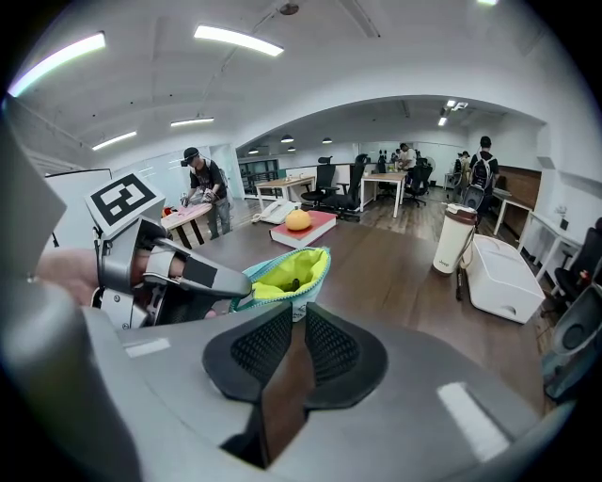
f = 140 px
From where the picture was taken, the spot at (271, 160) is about 5.482 m away.
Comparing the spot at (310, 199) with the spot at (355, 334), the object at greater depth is the spot at (310, 199).
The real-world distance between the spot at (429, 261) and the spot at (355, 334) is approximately 0.476 m.
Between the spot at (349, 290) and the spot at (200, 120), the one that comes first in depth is the spot at (349, 290).
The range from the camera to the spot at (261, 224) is 0.781 m.
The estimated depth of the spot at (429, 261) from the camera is 0.352 m.
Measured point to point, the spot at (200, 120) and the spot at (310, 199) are 3.903 m apart.
